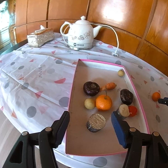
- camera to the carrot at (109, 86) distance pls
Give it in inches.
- From the look of it, the carrot at (109, 86) is 9.6 inches from the camera.
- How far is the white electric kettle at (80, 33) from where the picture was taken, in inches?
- Measured from the camera, the white electric kettle at (80, 33) is 15.2 inches away.
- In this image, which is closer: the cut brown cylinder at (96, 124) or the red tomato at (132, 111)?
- Looking at the cut brown cylinder at (96, 124) and the red tomato at (132, 111), what sits nearer the lens is the cut brown cylinder.
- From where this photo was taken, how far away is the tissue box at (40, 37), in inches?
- The tissue box at (40, 37) has a depth from the camera of 17.1 inches.
